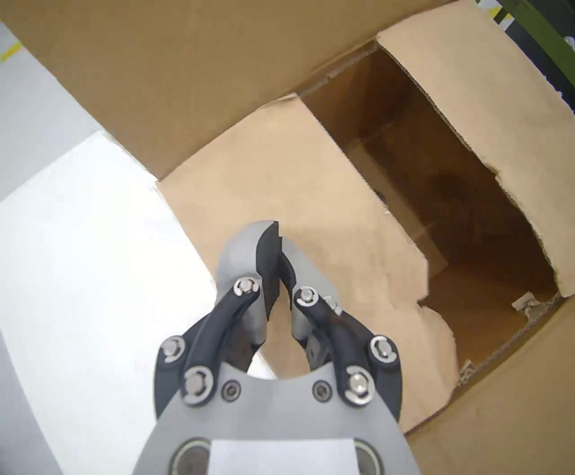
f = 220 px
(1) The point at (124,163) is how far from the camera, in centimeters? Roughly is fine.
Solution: approximately 33 centimeters
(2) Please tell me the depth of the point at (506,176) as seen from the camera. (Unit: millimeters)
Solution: approximately 135 millimeters
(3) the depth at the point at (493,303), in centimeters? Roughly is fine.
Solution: approximately 17 centimeters
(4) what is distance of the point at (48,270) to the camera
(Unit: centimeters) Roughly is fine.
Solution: approximately 32 centimeters
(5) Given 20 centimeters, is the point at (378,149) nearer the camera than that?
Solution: no
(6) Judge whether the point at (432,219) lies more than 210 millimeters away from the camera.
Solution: yes
